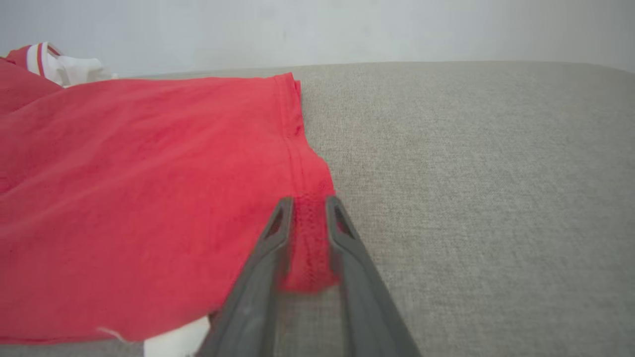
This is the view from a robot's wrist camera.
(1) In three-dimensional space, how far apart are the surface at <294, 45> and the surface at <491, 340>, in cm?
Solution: ~48.5 centimeters.
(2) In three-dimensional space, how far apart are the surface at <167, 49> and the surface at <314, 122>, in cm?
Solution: ~44.9 centimeters.
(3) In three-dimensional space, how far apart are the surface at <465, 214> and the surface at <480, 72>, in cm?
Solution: ~20.8 centimeters.
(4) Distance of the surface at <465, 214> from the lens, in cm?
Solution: ~12.2 centimeters.
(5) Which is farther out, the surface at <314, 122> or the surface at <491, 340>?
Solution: The surface at <314, 122>.
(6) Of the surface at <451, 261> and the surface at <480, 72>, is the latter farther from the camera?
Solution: Yep.
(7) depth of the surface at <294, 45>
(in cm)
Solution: ~42.9 centimeters.
